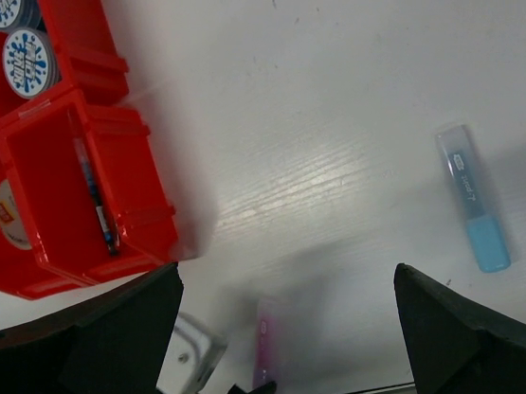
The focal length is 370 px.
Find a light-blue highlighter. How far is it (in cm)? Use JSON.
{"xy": [483, 227], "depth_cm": 28.6}
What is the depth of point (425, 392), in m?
0.112
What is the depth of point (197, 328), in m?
0.244
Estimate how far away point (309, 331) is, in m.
0.372
